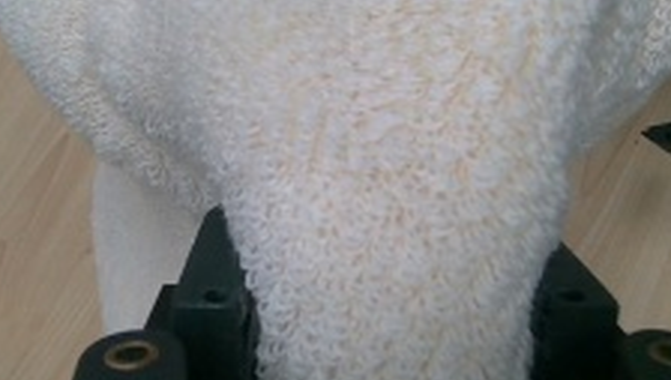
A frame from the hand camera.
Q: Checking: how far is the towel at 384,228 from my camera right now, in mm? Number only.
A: 78
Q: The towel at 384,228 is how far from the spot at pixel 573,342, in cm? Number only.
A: 2.6
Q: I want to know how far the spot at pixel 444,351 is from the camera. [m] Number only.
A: 0.076
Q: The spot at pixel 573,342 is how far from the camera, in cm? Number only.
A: 7.7
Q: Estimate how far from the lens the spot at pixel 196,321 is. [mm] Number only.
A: 75
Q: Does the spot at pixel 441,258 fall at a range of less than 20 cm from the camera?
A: Yes.
